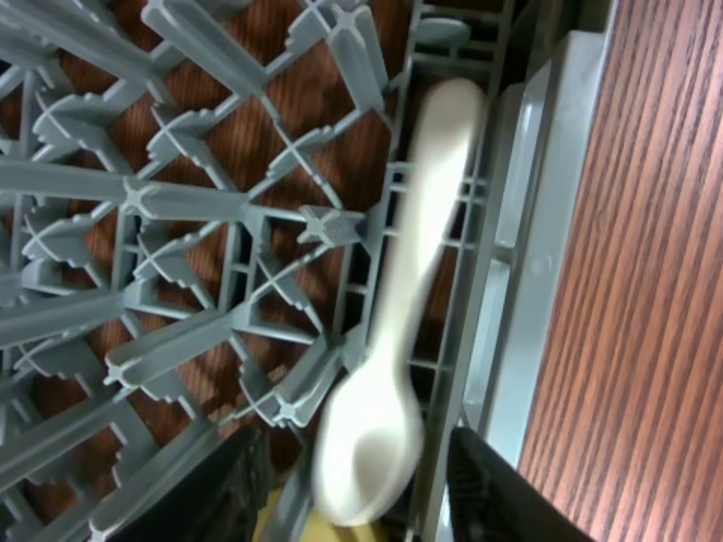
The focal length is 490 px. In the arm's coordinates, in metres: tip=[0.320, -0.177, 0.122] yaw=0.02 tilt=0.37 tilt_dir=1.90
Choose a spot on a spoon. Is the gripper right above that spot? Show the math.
Spoon: at (396, 322)
Spot straight below the gripper: (384, 333)
Offset right in the image ≈ 0.005 m
Offset up in the image ≈ 0.005 m
Image right, in the arm's axes = (cos(yaw), sin(yaw)) = (cos(0.02), sin(0.02)) = (1.000, 0.020)
Image up, in the arm's axes = (-sin(yaw), cos(yaw)) = (-0.020, 1.000)
Move = offset right * image right + offset up * image up = 0.005 * (1.000, 0.020) + 0.005 * (-0.020, 1.000) = (0.005, 0.005) m
Target = tip + move = (0.320, -0.177) + (0.005, 0.005) = (0.325, -0.172) m
Length of the move = sqrt(0.005^2 + 0.005^2) = 0.007 m
Lined up (within 0.02 m)? 0.007 < 0.02, so yes
